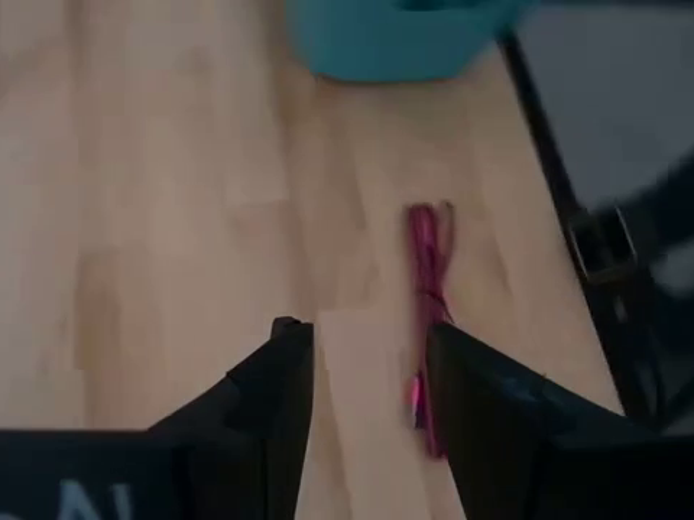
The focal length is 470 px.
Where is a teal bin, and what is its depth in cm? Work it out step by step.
Pixel: (366, 41)
Edges: (292, 41), (492, 41)
Span in pixels = 492 - 292 = 200 px
Actual span: about 14.3 cm
Depth = focal length * actual span / span in pixels = 470 * 14.3 / 200 = 33.6 cm
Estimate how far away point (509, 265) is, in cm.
34.2
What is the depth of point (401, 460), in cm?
28.6
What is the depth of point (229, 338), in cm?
28.6
